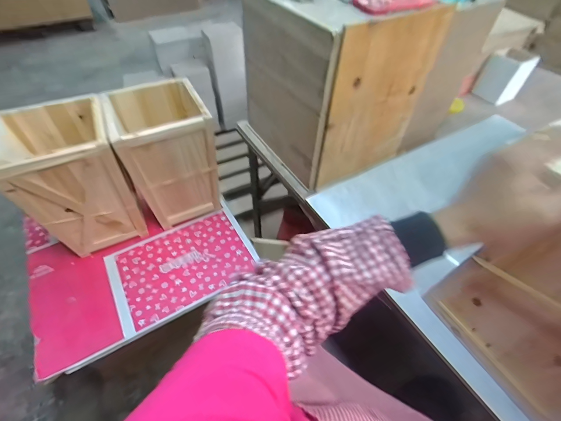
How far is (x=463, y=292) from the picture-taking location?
47.4 centimetres

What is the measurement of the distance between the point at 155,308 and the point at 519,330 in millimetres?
799

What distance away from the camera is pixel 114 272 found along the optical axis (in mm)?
870

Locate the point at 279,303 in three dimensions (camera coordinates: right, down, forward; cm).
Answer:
(-0.1, 8.3, 25.7)

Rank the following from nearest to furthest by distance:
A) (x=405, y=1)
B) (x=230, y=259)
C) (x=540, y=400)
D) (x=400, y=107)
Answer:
1. (x=540, y=400)
2. (x=405, y=1)
3. (x=400, y=107)
4. (x=230, y=259)

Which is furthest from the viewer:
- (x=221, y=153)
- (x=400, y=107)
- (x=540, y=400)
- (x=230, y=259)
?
(x=221, y=153)

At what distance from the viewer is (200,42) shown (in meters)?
1.655

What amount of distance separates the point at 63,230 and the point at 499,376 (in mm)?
1018

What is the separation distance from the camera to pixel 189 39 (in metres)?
1.650

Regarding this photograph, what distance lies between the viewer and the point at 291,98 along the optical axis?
0.640 meters

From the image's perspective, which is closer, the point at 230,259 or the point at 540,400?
the point at 540,400

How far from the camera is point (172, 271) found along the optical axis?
34.55 inches

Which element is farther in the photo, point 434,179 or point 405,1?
point 434,179

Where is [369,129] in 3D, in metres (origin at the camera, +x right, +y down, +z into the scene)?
(0.210, -0.190, 0.682)

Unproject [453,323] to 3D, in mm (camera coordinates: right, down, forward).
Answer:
(305, 199, 509)

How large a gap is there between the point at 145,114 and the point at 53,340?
651mm

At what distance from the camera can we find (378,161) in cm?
78.5

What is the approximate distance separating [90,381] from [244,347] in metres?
1.138

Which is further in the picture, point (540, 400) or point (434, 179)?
point (434, 179)

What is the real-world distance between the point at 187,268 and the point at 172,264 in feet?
0.160

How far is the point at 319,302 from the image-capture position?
28.5 cm

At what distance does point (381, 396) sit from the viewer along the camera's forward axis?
0.599 m

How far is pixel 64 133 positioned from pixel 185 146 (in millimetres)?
355
